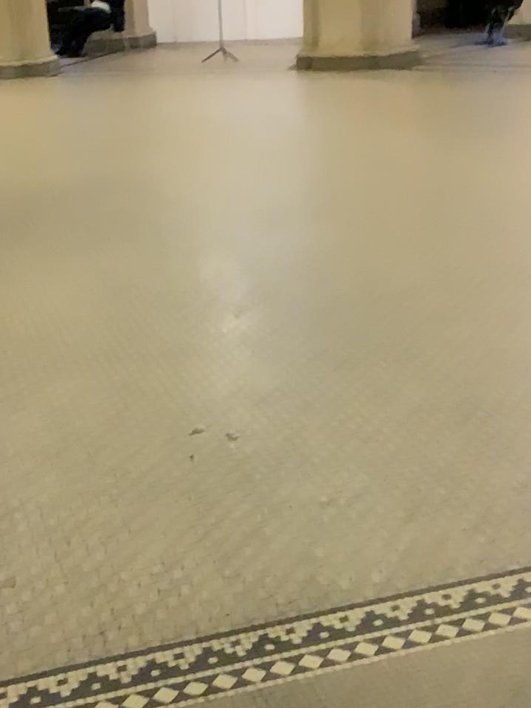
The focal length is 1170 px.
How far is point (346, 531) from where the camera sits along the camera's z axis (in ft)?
9.80

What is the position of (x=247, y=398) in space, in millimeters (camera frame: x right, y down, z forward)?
(-60, 146, 3861)

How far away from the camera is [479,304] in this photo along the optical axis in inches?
185

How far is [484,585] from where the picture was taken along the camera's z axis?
2.70 meters

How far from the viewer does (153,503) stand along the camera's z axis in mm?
3165

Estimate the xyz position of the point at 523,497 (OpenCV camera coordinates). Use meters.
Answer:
(0.68, 0.38, 3.12)

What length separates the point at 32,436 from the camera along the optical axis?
3626 millimetres

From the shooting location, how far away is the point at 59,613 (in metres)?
2.65

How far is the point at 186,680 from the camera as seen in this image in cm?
239

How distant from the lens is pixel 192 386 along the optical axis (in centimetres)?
398

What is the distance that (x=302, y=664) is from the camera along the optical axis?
8.00 ft
